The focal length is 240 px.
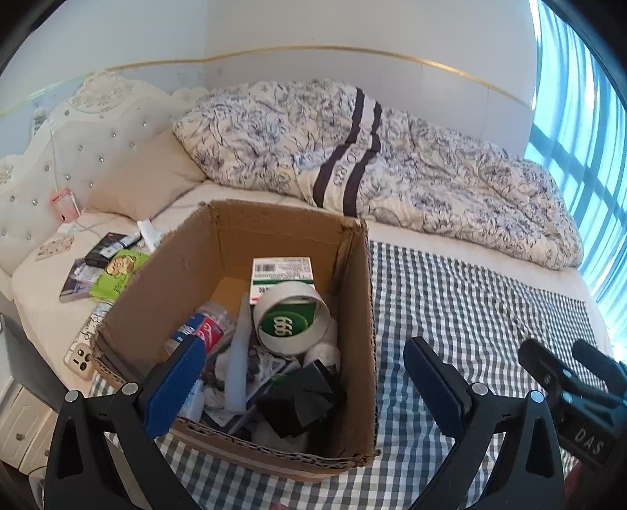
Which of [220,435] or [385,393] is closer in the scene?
[220,435]

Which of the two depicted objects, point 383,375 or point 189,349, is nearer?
point 189,349

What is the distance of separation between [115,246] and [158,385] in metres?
0.523

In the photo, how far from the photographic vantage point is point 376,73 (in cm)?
91.3

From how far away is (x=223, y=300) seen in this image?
1.210ft

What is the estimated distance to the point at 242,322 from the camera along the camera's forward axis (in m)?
0.288

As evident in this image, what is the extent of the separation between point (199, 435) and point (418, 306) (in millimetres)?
383

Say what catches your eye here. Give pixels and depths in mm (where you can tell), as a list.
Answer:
- green pouch (120,275): 367 mm
- window (588,137)
- open cardboard box (184,271): 284 mm
- padded headboard (59,157)
- flowered quilt (392,165): 739 mm
- checked cloth (463,314): 370 mm

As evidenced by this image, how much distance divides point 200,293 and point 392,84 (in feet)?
4.286

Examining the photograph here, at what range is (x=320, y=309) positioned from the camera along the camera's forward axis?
0.849 feet

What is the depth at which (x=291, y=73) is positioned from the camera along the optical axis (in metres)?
1.036

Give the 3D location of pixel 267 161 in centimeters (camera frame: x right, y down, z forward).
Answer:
(-10.8, -31.8, 65.9)

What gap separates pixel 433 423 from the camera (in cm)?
22.7

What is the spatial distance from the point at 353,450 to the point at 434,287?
0.376 metres

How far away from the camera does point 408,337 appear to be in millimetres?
334

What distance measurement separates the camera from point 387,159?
76.1 centimetres

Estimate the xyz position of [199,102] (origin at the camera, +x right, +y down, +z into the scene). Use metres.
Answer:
(-0.401, -0.640, 0.701)

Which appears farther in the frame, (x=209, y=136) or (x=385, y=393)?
(x=209, y=136)
